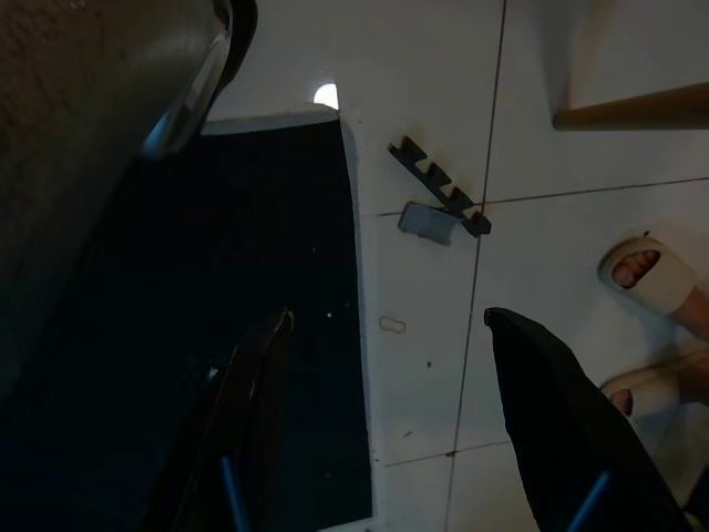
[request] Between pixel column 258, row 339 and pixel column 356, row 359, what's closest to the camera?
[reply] pixel column 258, row 339
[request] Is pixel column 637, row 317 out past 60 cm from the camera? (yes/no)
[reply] yes
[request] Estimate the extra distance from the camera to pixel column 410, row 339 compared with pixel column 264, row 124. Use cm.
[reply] approximately 22.2 cm
